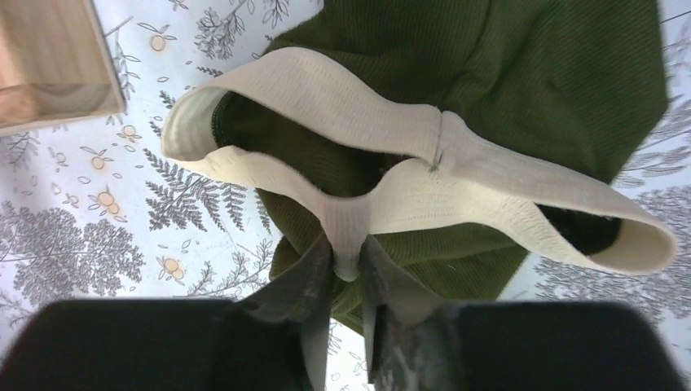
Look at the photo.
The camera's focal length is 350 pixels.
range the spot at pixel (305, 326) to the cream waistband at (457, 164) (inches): 4.5
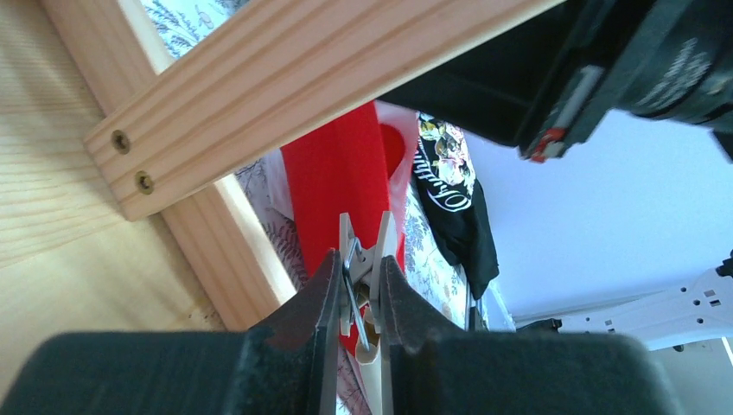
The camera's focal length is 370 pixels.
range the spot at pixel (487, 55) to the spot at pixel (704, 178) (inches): 28.6
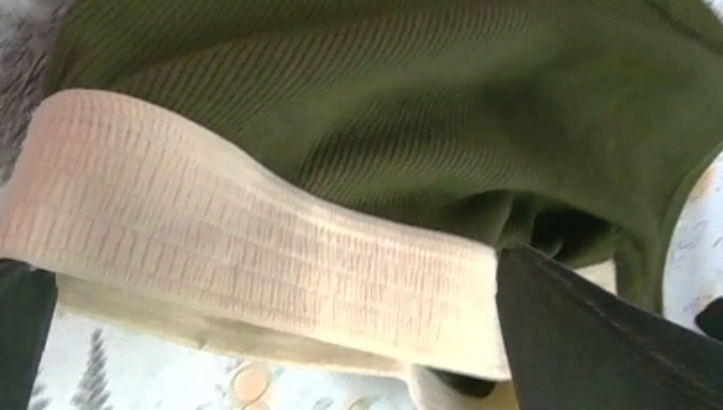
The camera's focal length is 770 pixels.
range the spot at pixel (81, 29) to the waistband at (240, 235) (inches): 2.3
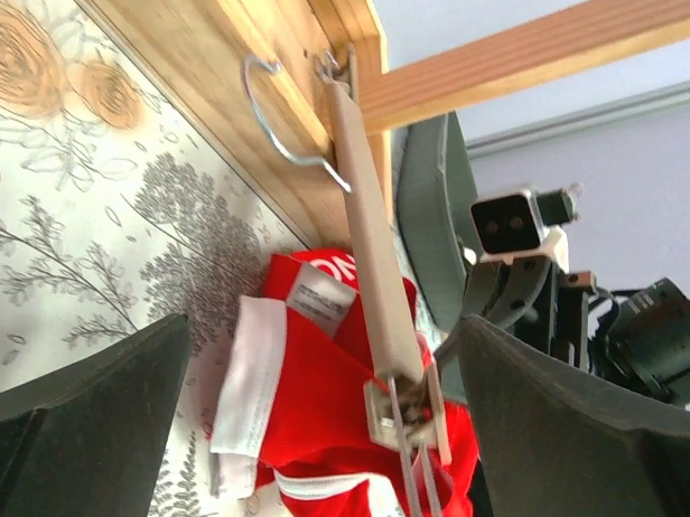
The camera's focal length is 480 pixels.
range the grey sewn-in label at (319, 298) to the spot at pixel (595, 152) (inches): 30.7
